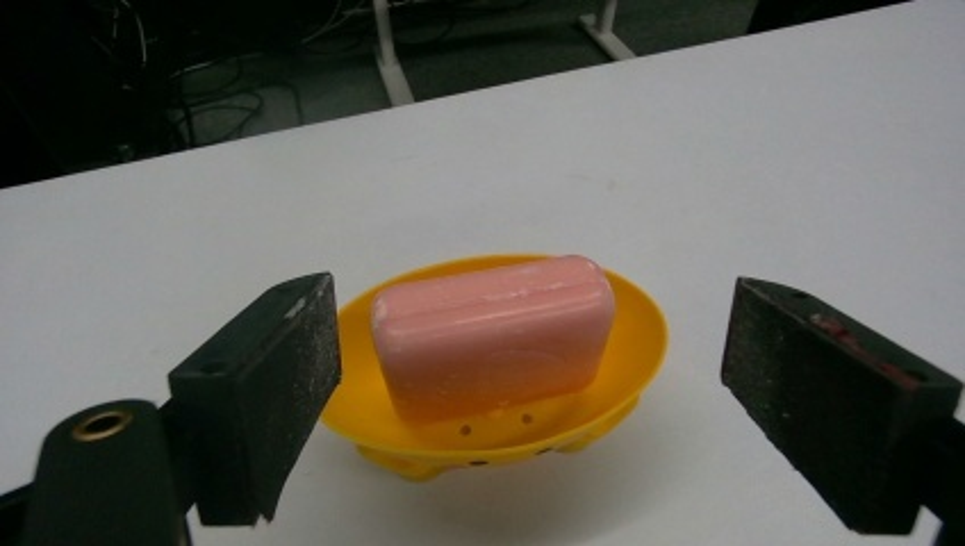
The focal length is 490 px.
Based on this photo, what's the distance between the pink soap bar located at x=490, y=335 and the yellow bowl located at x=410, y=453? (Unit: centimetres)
~4.3 centimetres
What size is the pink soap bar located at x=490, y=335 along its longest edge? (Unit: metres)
~0.073 metres
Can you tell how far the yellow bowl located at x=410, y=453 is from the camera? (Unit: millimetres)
~147 millimetres
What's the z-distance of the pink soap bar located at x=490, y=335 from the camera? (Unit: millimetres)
~150 millimetres
